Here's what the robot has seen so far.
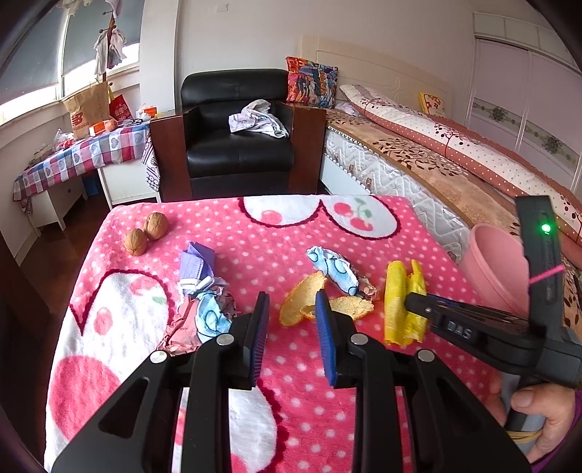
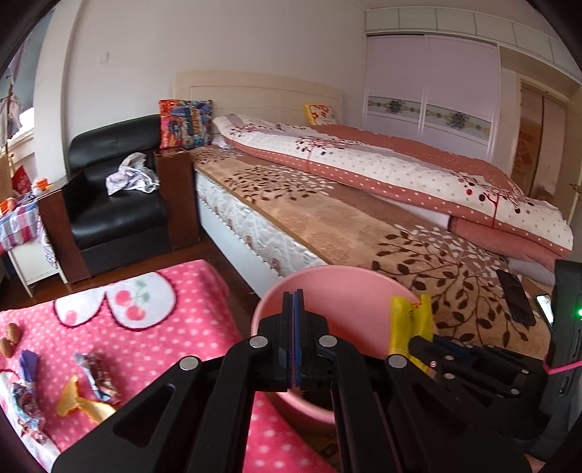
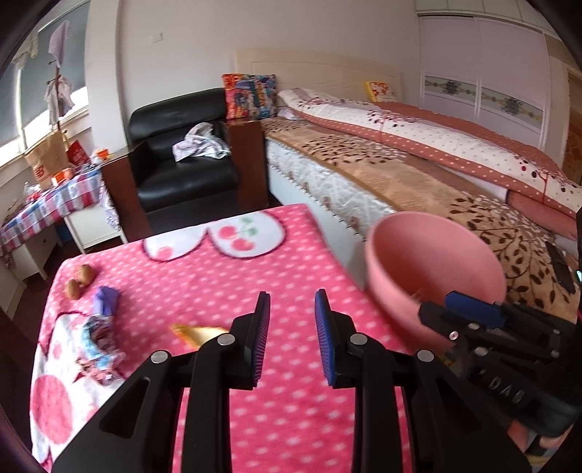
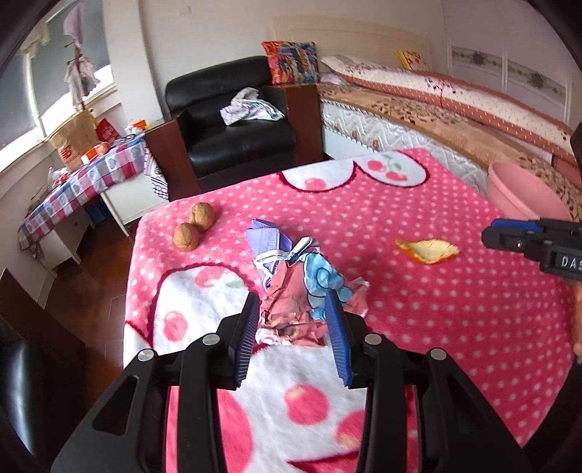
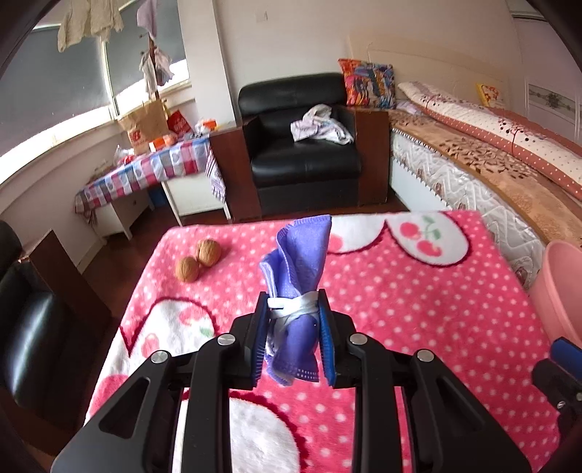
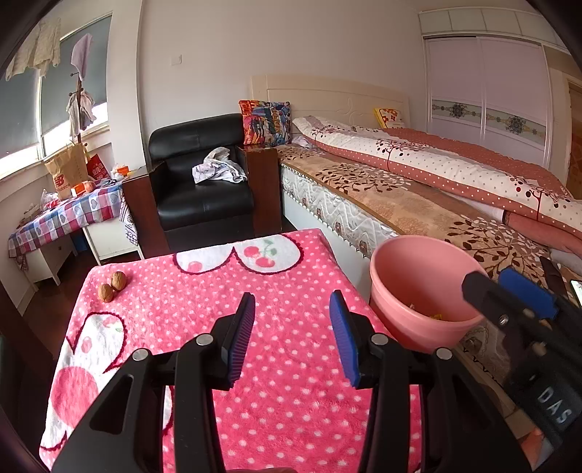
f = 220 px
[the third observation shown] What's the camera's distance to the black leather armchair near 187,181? The camera is 104.1 cm from the black leather armchair near 187,181.
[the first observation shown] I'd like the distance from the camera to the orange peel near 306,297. Around 20.1 cm.
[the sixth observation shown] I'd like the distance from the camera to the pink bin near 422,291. 41.1 cm from the camera.
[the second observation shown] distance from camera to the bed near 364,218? It's roughly 49.9 cm from the lens.
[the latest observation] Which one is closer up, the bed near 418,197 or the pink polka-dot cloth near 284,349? Pretty sure it's the pink polka-dot cloth.
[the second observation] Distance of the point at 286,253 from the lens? About 57.5 cm.
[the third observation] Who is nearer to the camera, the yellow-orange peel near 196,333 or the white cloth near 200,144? That's the yellow-orange peel.
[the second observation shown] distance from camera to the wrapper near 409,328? 16.8 cm, roughly.
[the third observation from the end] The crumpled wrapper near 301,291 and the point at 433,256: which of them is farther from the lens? That would be the point at 433,256.
